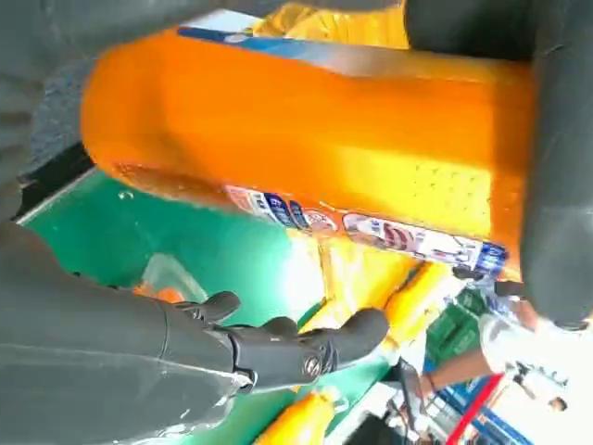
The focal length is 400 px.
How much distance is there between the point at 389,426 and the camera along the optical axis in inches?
41.07

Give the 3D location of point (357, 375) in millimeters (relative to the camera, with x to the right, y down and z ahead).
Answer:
(118, 300, 780)

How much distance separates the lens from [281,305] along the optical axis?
18.91 inches

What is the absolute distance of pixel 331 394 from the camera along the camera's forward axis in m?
0.647

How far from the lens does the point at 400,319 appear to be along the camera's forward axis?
0.640 m

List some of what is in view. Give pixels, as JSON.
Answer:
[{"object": "bottle", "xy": [315, 157]}]

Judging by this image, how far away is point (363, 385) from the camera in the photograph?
2.729 feet

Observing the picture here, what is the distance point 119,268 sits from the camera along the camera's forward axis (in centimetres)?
31.1

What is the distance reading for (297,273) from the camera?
479 mm

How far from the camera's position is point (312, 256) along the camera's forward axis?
48.0cm
